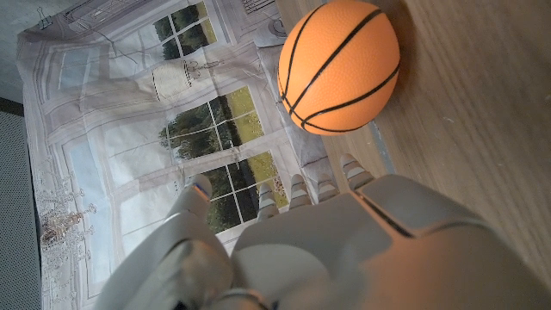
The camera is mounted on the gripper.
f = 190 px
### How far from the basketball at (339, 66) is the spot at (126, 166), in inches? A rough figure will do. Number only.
22

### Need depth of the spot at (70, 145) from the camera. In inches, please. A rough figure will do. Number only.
21

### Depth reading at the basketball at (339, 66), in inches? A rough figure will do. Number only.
6

